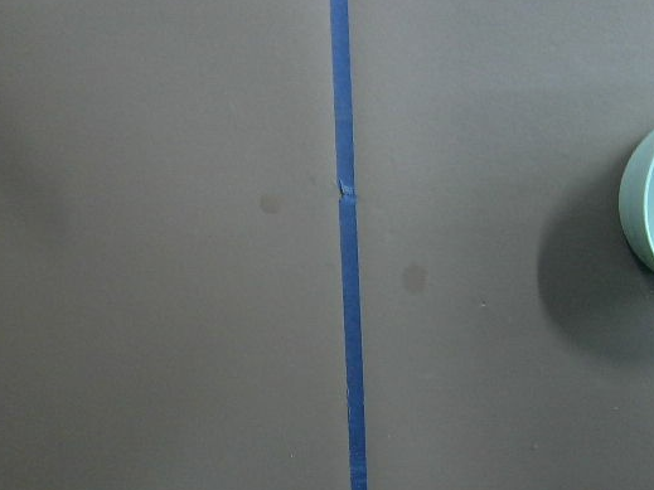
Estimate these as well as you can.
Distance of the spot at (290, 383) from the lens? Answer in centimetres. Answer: 33.7 centimetres
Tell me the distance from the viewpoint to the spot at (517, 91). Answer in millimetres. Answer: 329 millimetres
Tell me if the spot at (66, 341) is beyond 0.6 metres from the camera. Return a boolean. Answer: false
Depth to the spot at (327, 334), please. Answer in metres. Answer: 0.336 metres
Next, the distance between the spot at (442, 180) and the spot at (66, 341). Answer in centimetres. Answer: 23.1 centimetres
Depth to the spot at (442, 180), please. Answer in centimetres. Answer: 33.2 centimetres
